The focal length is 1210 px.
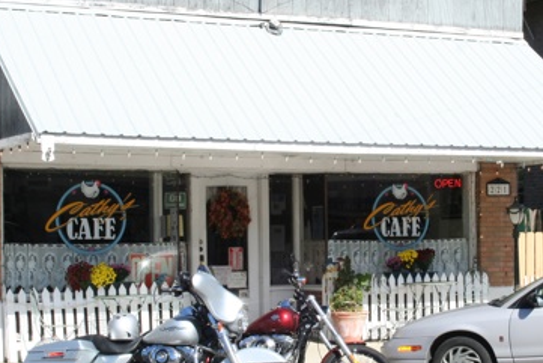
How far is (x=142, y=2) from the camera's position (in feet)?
52.4

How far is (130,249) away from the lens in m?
15.7

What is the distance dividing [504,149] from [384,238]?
7.98ft

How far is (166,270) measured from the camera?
626 inches

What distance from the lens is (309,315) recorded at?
10812mm

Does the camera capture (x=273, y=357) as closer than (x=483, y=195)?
Yes

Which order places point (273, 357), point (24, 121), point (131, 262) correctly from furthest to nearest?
point (131, 262)
point (24, 121)
point (273, 357)

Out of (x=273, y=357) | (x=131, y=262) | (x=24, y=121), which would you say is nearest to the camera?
(x=273, y=357)

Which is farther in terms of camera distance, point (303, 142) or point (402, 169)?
point (402, 169)

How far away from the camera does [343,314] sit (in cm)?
1566

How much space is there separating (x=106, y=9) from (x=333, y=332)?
21.8 feet

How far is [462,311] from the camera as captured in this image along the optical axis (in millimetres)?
12389

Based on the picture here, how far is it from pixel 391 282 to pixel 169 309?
3.24 metres

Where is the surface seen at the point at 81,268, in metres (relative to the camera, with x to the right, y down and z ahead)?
(-2.35, 1.09, 15.18)

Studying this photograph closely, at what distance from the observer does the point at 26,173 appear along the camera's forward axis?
15.2 metres

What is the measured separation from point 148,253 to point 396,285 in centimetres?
357

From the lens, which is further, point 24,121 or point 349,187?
point 349,187

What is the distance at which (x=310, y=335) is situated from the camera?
35.6 feet

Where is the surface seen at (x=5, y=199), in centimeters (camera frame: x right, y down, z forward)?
(-327, 23, 1510)

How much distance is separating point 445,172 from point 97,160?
5.15 meters

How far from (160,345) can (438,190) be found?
7985 millimetres

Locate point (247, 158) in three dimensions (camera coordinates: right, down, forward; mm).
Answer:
(-319, -299, 16202)

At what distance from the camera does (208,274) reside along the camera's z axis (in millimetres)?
10419
